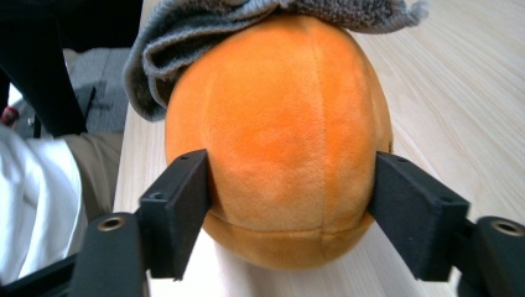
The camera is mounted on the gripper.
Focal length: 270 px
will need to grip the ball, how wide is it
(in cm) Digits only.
7.0
